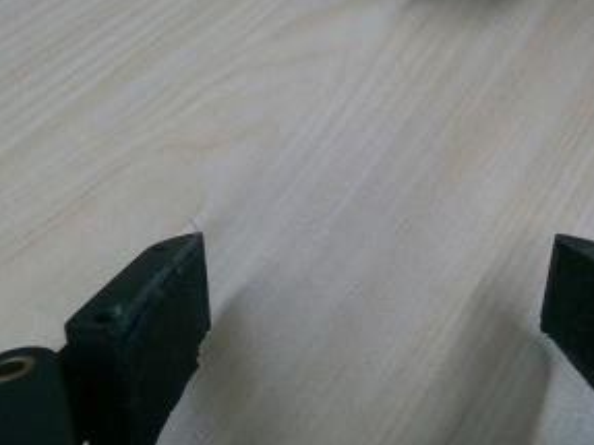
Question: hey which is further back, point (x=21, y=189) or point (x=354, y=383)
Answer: Point (x=21, y=189).

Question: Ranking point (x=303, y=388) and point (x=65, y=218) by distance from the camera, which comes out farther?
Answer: Point (x=65, y=218).

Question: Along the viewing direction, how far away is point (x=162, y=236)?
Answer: 12.3 cm.

